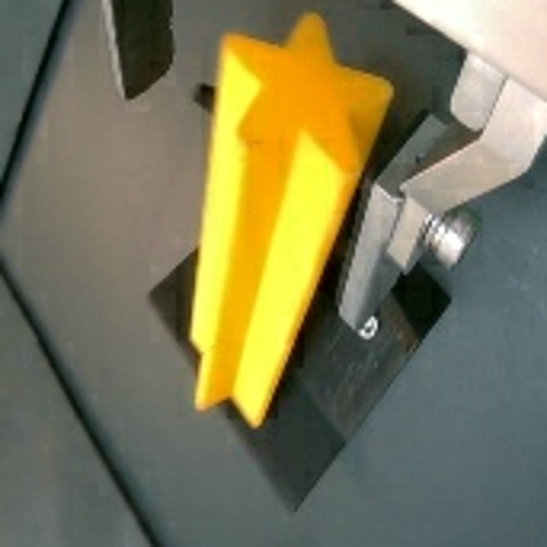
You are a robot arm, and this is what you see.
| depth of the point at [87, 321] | 360 mm |
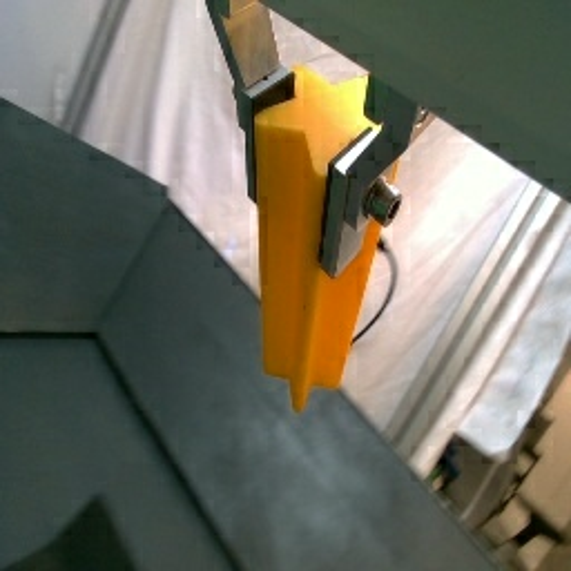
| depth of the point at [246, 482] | 402 mm |
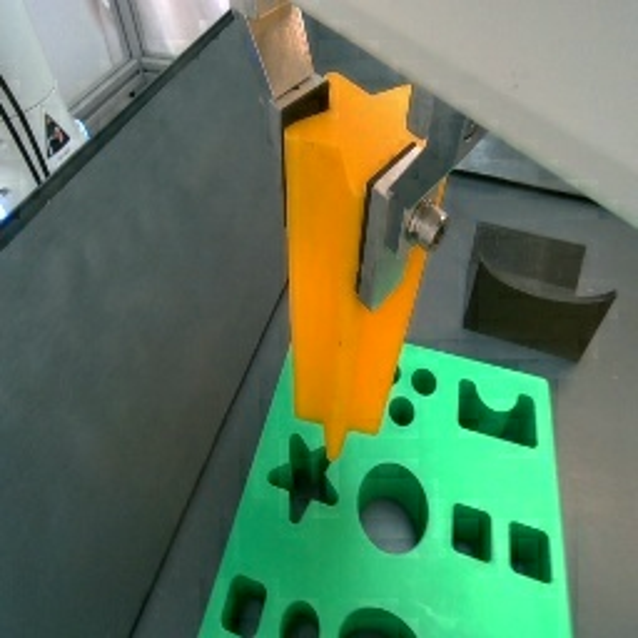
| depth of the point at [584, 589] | 300 mm |
